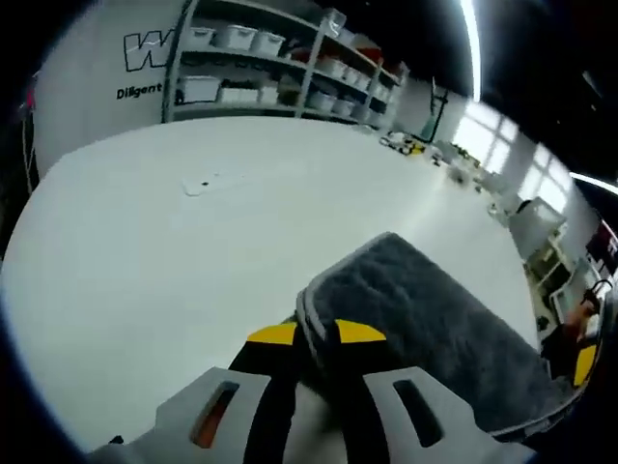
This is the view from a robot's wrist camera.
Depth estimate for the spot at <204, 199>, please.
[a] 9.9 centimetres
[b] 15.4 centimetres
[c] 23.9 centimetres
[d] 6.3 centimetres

[c] 23.9 centimetres

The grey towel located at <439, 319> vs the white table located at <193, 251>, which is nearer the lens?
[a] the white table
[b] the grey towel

[b] the grey towel

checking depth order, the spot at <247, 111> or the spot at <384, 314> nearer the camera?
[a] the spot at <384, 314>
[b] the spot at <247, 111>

[a] the spot at <384, 314>

